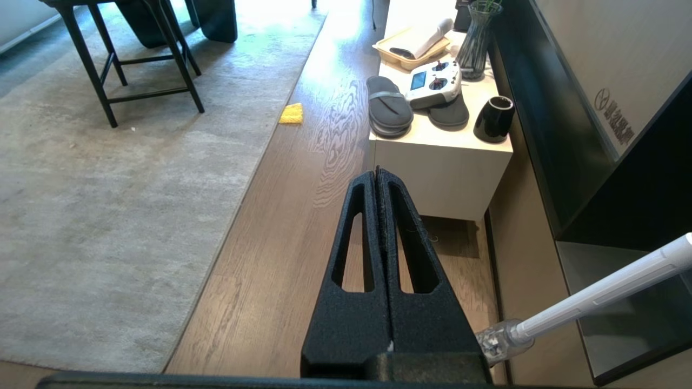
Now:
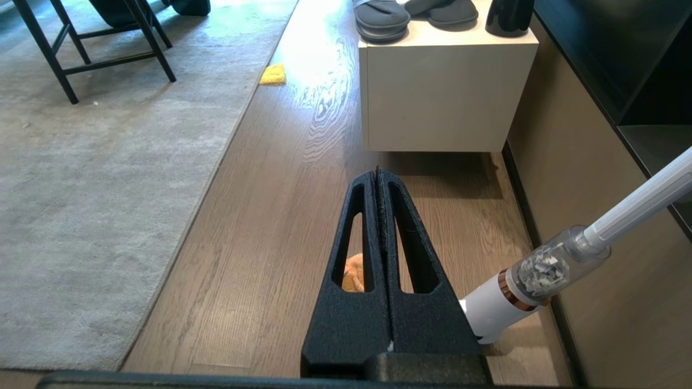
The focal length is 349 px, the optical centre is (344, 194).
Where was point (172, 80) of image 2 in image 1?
[200, 111]
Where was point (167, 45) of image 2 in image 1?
[197, 73]
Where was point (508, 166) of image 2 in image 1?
[487, 229]
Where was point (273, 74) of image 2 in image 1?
[292, 114]
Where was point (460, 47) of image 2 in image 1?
[450, 148]
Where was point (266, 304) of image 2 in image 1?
[276, 335]
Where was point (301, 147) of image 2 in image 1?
[313, 192]
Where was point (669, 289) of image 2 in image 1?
[569, 372]
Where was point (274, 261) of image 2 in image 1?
[285, 298]
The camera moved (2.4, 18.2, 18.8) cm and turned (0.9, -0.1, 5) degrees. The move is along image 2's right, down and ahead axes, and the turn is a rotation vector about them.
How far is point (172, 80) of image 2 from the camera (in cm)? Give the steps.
Same point in image 1: (200, 111)
Lens distortion: small
With the camera's turn undone = (200, 111) rotated by (-0.9, 0.1, -5) degrees = (195, 130)
Parallax in y = 130 - 80 = 50 px
Pixels from centre = 130 - 194 = -64 px
Depth = (focal length × move down - pixels from centre × move ahead) / parallax = (349 × 18.2 - (-64) × 18.8) / 50 = (6351.8 - (-1203.2)) / 50 = 7555 / 50 = 151.1 cm
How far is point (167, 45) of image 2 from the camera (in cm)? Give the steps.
Same point in image 1: (197, 73)
Lens distortion: small
With the camera's turn undone = (197, 73) rotated by (-0.9, 0.1, -5) degrees = (189, 92)
Parallax in y = 92 - 45 = 47 px
Pixels from centre = 92 - 194 = -102 px
Depth = (focal length × move down - pixels from centre × move ahead) / parallax = (349 × 18.2 - (-102) × 18.8) / 47 = (6351.8 - (-1917.6)) / 47 = 8269.4 / 47 = 175.9 cm
